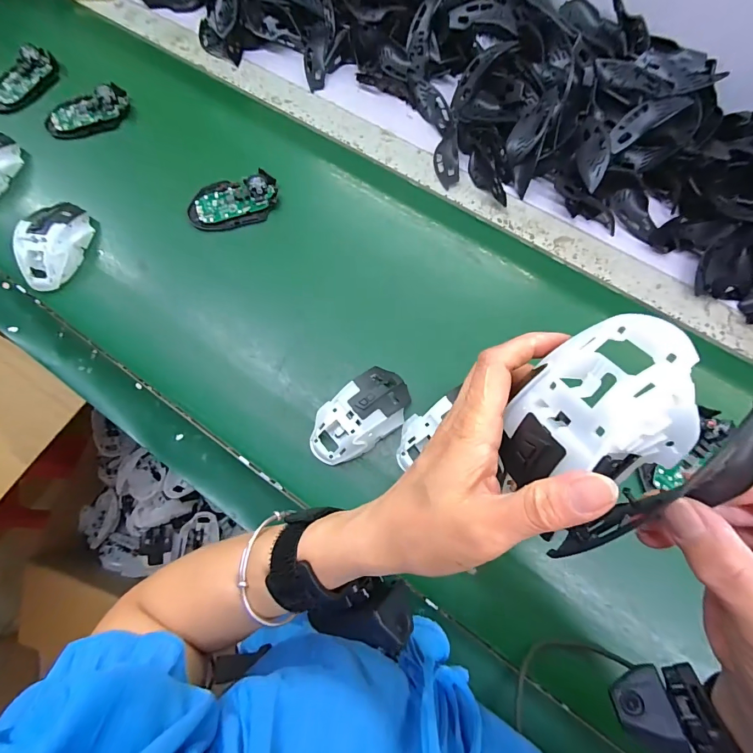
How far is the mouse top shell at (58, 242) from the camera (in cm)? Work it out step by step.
Endpoints: (54, 204), (54, 291)
Physical span ≈ 11.0 cm
Span in pixels = 291 - 204 = 87 px
Focal length ≈ 390 px
Depth = focal length × physical span / span in pixels = 390 × 11.0 / 87 = 49.3 cm
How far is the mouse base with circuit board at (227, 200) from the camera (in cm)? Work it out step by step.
Endpoints: (187, 216), (278, 187)
Physical span ≈ 12.4 cm
Span in pixels = √((278 - 187)² + (216 - 187)²) = 96 px
Depth = focal length × physical span / span in pixels = 390 × 12.4 / 96 = 50.4 cm
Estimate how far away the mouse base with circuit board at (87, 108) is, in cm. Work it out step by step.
Endpoints: (49, 133), (128, 96)
Physical span ≈ 12.6 cm
Span in pixels = √((128 - 49)² + (133 - 96)²) = 87 px
Depth = focal length × physical span / span in pixels = 390 × 12.6 / 87 = 56.5 cm
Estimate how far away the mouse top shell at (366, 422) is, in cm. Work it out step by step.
Endpoints: (312, 452), (404, 382)
Physical span ≈ 12.2 cm
Span in pixels = √((404 - 312)² + (452 - 382)²) = 116 px
Depth = focal length × physical span / span in pixels = 390 × 12.2 / 116 = 41.0 cm
